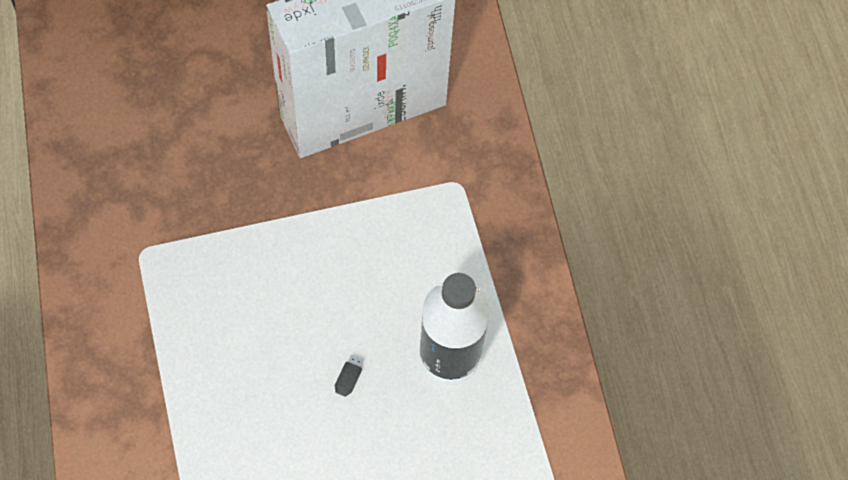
[INFO] the box near column 357, row 65 distance from lens: 1.34 m.
[INFO] the spot at pixel column 335, row 389 z-depth: 1.33 m.
[INFO] the bottle near column 453, row 330 z distance from camera: 1.24 m.
[INFO] Euclidean distance the box near column 357, row 65 to the bottle near column 453, row 330: 0.29 m.
[INFO] the plug near column 348, row 376 distance to camera: 1.34 m.
[INFO] line length the plug near column 348, row 376 to the spot at pixel column 381, row 108: 0.29 m.
